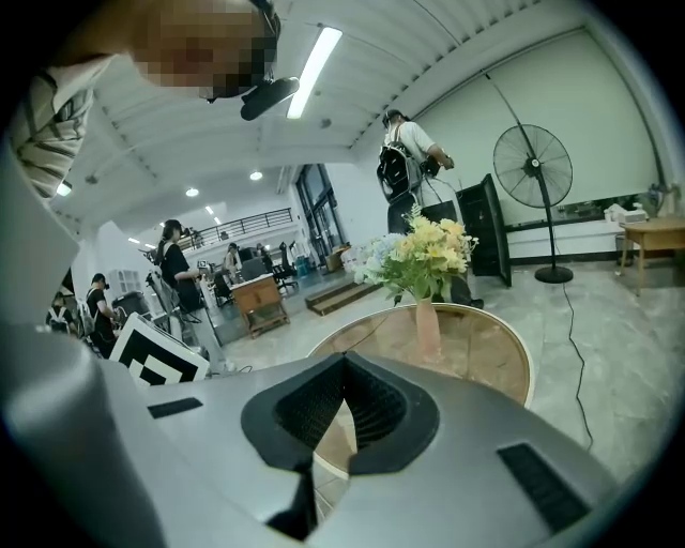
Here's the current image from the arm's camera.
How far does the camera sit from the spot at pixel <495, 273>?
A. 3.69 m B. 1.43 m C. 2.30 m
=> B
How far does the camera sit from the spot at pixel <358, 200>?
A. 3.54 m B. 6.21 m
=> A
How far does the camera sit from the spot at pixel <249, 274>?
A. 2.37 m B. 1.49 m C. 3.75 m D. 0.94 m
=> A
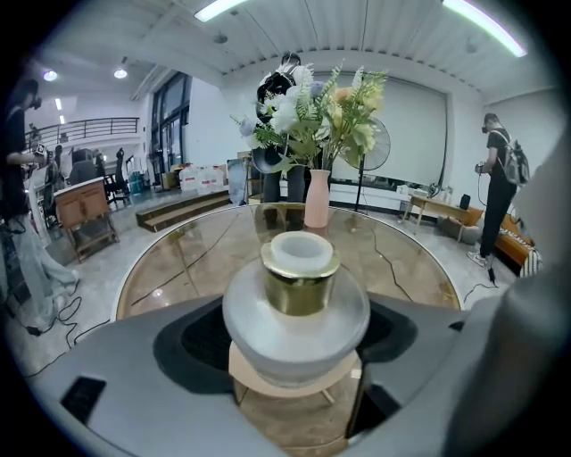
How far does the camera sit from the standing fan at pixel <379, 147>?
A. 0.17 m B. 0.35 m C. 0.69 m D. 1.39 m
=> D
How far does the camera sit from the spot at pixel <368, 189>?
A. 1.42 m B. 2.97 m C. 4.30 m D. 2.05 m
=> D
How far does the camera sit from the spot at pixel <172, 214>?
A. 5.83 m B. 1.48 m C. 2.94 m D. 0.75 m
=> B
